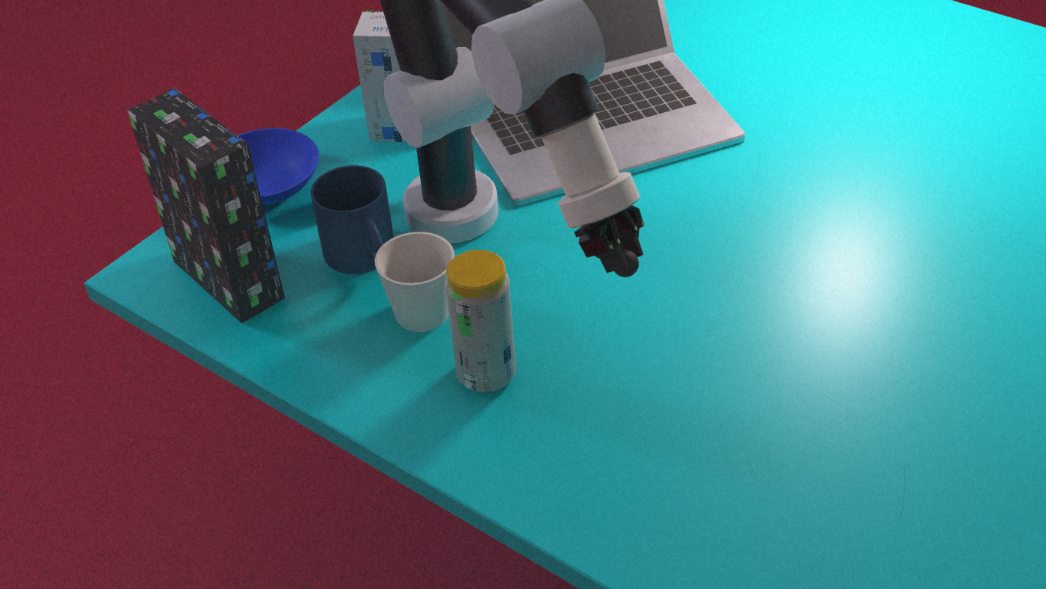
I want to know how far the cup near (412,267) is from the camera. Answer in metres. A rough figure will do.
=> Maybe 1.5 m.
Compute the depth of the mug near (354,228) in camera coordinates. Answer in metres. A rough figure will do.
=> I'd estimate 1.5 m.
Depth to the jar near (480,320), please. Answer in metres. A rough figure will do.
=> 1.3 m or so.
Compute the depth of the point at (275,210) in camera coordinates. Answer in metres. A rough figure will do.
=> Maybe 1.6 m.
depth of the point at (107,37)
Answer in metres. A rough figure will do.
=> I'd say 3.1 m.
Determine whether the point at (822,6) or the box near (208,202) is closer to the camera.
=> It's the box near (208,202).
